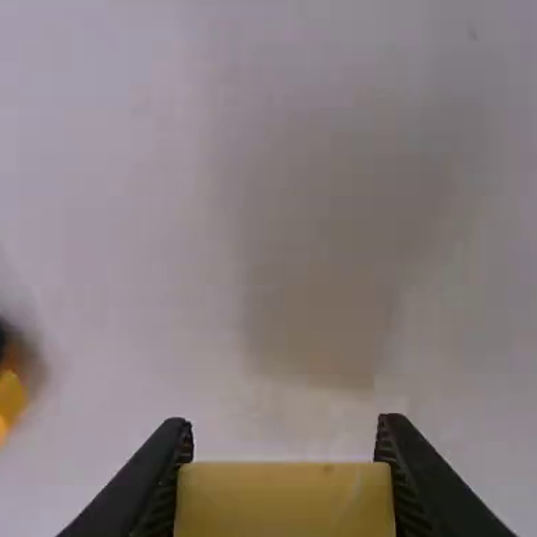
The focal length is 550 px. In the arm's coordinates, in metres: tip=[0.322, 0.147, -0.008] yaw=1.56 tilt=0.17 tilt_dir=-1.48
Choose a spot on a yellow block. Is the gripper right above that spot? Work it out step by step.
Yellow block: pixel (285, 518)
Spot straight below the gripper: (290, 447)
Gap right in the picture: about 0.003 m
Gap up in the picture: about 0.006 m (measured parallel to the ground, though from here the point appears below the landing spot)
Picture right, in the arm's axes = (cos(yaw), sin(yaw)) = (cos(1.56), sin(1.56)) = (0.011, 1.000)
Picture up, in the arm's axes = (-sin(yaw), cos(yaw)) = (-1.000, 0.011)
Move = gap right * picture right + gap up * picture up = 0.003 * (0.011, 1.000) + 0.006 * (-1.000, 0.011) = (-0.006, 0.003) m
Target = tip + move = (0.322, 0.147) + (-0.006, 0.003) = (0.316, 0.150) m
Distance to move = sqrt((-0.006)^2 + 0.003^2) = 0.007 m
Lined up (within 0.02 m)? 0.007 < 0.02, so yes
